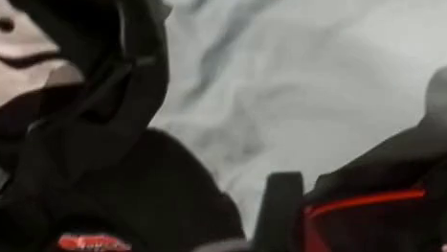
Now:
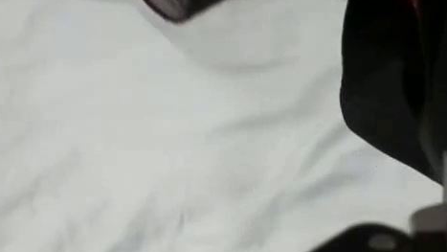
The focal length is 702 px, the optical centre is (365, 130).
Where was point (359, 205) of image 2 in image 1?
out of view
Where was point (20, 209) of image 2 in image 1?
out of view
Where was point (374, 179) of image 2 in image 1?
out of view
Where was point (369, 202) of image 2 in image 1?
out of view
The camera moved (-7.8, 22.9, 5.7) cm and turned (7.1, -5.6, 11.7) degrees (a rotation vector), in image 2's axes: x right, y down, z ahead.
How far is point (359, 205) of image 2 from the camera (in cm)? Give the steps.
Match in image 1: out of view, so can't triangulate
Depth ≈ 55.5 cm
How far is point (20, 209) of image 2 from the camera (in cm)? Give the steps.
Match in image 1: out of view, so can't triangulate
Depth ≈ 53.6 cm
